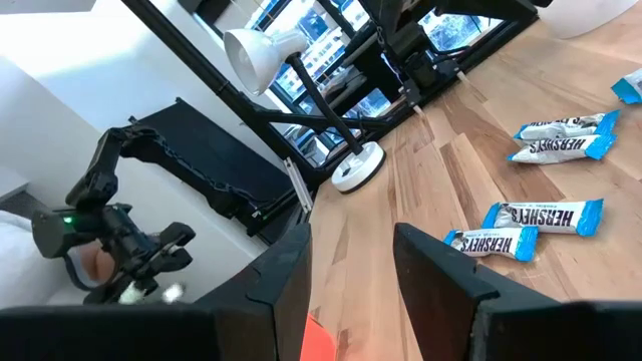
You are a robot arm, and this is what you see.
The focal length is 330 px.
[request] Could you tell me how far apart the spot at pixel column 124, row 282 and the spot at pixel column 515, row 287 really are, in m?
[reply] 0.558
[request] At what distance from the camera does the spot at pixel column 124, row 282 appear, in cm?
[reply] 48.6
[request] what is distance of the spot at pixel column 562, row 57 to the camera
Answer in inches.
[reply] 17.7
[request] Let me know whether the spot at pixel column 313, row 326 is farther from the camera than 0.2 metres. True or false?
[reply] True
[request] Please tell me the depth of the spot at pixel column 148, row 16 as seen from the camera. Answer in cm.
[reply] 70.3
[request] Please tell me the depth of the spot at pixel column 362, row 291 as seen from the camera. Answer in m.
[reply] 0.402
